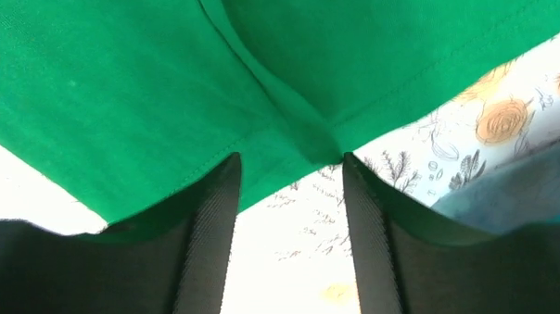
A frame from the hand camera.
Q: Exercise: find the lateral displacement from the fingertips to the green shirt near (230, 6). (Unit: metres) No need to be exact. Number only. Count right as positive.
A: -0.02
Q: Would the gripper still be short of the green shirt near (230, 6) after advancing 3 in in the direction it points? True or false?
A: false
